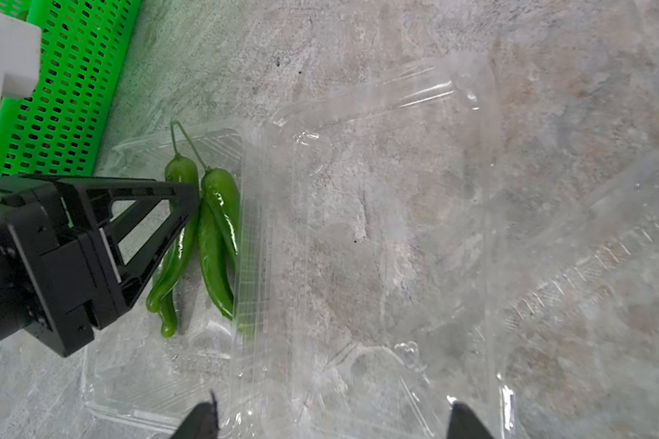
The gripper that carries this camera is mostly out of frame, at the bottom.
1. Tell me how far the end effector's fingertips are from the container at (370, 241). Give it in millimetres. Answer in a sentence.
The gap between the jaw tips and the container at (370, 241) is about 165 millimetres.
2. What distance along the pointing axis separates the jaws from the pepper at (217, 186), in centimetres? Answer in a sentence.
Measured along the approach axis, the fingertips are short of the pepper at (217, 186) by 18.1 centimetres.
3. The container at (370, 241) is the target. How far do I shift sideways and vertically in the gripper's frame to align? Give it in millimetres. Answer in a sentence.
The in-plane displacement from the gripper axis to the container at (370, 241) amounts to 18 millimetres right and 52 millimetres down.
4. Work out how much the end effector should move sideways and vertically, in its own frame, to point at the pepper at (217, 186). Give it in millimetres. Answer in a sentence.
The sideways and vertical offset from the gripper's axis to the pepper at (217, 186) is 83 millimetres left and 28 millimetres down.
